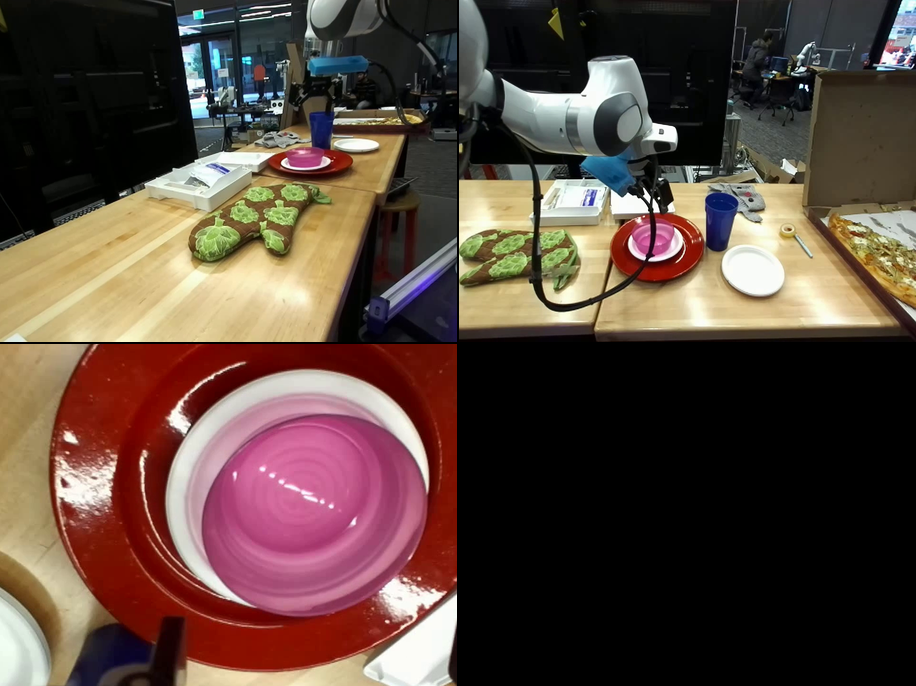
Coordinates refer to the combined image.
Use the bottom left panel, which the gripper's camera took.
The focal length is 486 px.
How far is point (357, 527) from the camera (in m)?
0.30
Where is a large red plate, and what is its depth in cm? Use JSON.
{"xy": [91, 489], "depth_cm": 27.7}
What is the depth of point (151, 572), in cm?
31.5
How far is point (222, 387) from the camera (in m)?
0.26
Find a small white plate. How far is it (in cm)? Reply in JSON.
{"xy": [185, 486], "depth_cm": 27.5}
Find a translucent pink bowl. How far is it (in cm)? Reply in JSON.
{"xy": [303, 496], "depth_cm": 29.6}
